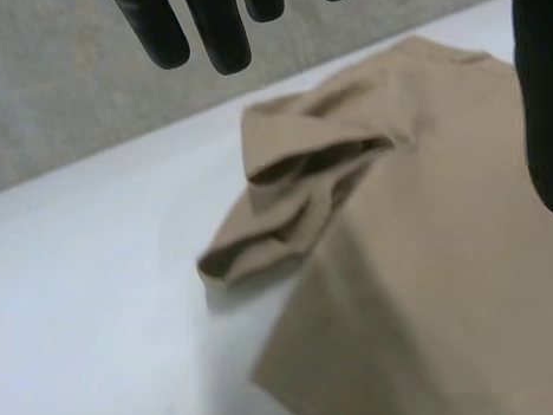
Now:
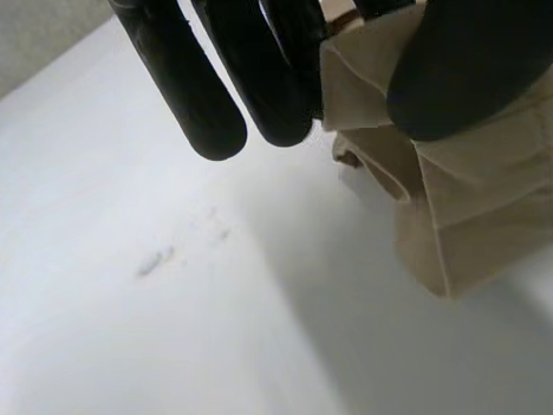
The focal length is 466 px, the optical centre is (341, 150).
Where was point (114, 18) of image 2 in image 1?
[148, 135]
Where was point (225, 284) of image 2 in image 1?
out of view
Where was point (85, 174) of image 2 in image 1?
[56, 306]
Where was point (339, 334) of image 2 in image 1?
out of view
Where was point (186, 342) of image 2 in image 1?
out of view
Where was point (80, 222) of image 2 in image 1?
[25, 370]
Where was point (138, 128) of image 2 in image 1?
[129, 268]
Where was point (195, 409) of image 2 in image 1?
out of view
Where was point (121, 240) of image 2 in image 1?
[58, 413]
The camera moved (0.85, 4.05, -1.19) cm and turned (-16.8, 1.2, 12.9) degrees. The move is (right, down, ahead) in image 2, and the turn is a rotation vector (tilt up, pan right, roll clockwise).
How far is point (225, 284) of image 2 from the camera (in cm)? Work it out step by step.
Same point in image 1: out of view, so can't triangulate
Depth ≈ 23.6 cm
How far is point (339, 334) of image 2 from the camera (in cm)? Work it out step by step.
Same point in image 1: out of view, so can't triangulate
Depth ≈ 19.0 cm
